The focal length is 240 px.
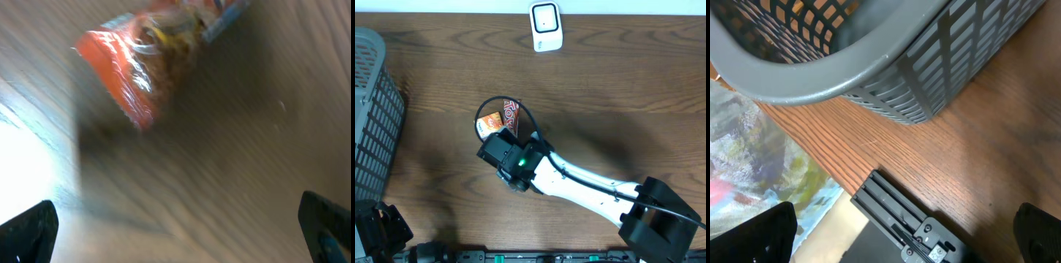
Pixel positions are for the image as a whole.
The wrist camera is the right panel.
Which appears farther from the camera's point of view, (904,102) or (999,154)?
(999,154)

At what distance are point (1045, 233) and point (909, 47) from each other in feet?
0.321

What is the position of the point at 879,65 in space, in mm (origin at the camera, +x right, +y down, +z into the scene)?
(-3, -32, 114)

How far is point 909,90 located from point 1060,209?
264 mm

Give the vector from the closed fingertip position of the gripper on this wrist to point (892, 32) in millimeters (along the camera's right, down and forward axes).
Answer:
(-3, -82, 19)

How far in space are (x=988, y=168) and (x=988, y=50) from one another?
0.160 metres

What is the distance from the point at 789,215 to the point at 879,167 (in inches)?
11.27

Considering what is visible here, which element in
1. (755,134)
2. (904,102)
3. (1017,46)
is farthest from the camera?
(755,134)

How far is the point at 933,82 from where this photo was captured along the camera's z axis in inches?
8.31

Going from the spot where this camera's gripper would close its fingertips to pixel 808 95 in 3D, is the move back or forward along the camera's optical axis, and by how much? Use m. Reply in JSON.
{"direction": "forward", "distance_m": 0.027}

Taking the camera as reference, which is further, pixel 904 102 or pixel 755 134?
pixel 755 134

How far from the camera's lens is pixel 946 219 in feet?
1.083

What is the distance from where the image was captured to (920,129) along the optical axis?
36.9 centimetres

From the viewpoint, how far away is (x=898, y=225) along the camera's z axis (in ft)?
1.077

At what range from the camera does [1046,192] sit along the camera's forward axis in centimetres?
29.6

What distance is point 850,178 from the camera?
391 millimetres

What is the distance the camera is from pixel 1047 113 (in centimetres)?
31.5

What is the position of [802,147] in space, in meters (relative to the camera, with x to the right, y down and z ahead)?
(-0.146, 0.028, 0.432)

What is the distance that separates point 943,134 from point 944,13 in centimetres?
24.4

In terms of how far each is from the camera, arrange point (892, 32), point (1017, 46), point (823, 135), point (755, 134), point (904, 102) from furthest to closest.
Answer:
point (755, 134) > point (823, 135) > point (1017, 46) > point (904, 102) > point (892, 32)

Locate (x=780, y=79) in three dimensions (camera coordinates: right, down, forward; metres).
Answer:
(-0.055, -0.027, 0.130)

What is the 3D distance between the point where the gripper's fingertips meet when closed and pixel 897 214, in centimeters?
25.3

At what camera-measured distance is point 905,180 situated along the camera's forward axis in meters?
0.360

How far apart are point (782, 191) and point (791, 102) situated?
1.177ft

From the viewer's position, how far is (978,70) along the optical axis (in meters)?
0.320

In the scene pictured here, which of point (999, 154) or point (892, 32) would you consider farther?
point (999, 154)

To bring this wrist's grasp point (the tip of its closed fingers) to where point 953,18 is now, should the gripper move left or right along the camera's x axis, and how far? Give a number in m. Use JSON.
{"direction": "right", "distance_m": 0.036}
